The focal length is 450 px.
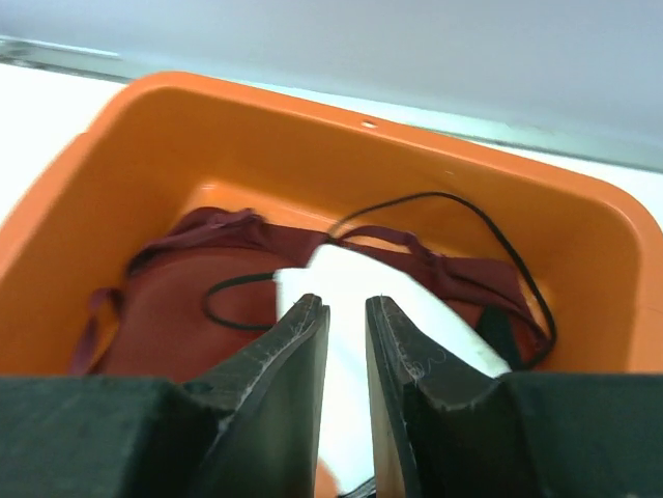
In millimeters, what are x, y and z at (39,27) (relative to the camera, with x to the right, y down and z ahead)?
(-318, -241, 501)

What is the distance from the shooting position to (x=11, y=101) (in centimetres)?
49.0

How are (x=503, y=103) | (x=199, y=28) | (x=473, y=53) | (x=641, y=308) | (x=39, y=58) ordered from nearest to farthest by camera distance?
(x=641, y=308), (x=473, y=53), (x=503, y=103), (x=199, y=28), (x=39, y=58)

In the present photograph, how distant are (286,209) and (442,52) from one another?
0.18 m

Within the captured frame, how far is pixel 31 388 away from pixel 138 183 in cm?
34.5

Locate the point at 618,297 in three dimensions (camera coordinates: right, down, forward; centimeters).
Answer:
(16.0, 2.7, 24.0)

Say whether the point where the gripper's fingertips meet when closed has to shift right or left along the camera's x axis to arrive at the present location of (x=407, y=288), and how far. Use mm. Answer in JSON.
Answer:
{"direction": "right", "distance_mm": 45}

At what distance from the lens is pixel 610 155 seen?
374 mm

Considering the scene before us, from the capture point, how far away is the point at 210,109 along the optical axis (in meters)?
0.33

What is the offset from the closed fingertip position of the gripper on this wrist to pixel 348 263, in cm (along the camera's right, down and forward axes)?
(0.7, -0.9, 14.7)

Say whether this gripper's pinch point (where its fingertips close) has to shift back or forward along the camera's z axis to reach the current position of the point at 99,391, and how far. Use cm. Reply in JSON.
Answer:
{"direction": "back", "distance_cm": 11.5}

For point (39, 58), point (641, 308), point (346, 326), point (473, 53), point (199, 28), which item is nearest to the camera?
point (641, 308)

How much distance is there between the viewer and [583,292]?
0.903ft

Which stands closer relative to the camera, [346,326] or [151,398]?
[151,398]

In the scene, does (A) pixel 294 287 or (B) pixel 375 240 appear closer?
(A) pixel 294 287

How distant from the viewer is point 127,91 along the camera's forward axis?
1.063ft

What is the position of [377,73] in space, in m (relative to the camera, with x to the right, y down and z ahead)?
(0.042, -0.159, 0.404)

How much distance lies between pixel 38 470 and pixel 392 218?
1.042 feet

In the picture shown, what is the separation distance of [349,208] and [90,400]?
0.32 metres

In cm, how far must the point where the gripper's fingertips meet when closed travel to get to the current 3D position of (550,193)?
17.1

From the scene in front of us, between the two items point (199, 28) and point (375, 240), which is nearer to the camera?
point (375, 240)

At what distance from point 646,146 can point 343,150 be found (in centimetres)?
27.7

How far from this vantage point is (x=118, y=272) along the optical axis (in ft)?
1.16

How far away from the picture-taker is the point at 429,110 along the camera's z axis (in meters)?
0.42

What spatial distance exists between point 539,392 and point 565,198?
10.07 inches

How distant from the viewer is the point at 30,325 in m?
0.30

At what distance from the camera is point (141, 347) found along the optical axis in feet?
1.05
